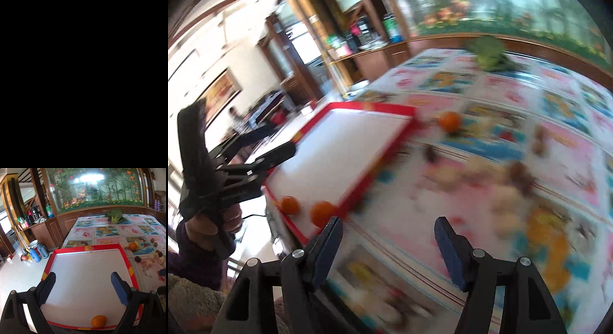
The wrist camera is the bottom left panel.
(1) I'd like the distance from the camera to the surface at (87, 231). Give it in mm.
Solution: 452
(2) For this image, determine the depth of the patterned tablecloth near (109, 231). Give it in mm.
Solution: 405
(3) the depth at the surface at (87, 279)? Give it in mm.
Solution: 212
(4) What is the distance between the camera and the green leafy vegetable near (115, 217)? Give it in mm.
Solution: 448
(5) Hey, which is nearer the camera, the surface at (23, 230) or the surface at (85, 201)?
Solution: surface at (85, 201)
(6) Estimate the distance from the camera to the surface at (91, 205). Give it in mm.
Solution: 1199
(7) What distance separates the surface at (113, 202) from the camera? Give it in mm.
Solution: 1102
(8) How far is the surface at (24, 220) from me, looking through this camera? Give it in mm.
Solution: 1238
